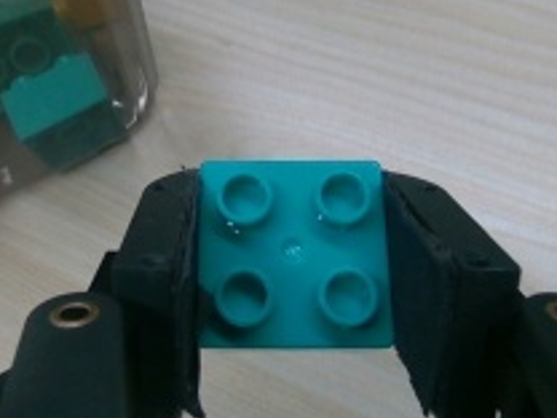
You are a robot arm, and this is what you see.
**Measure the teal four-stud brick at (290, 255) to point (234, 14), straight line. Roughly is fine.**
0.17 meters

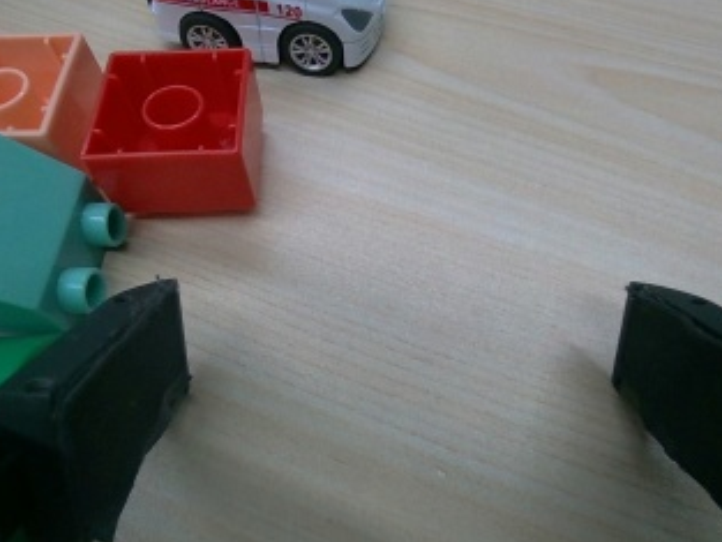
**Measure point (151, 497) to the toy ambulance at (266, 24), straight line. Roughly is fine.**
0.11 meters

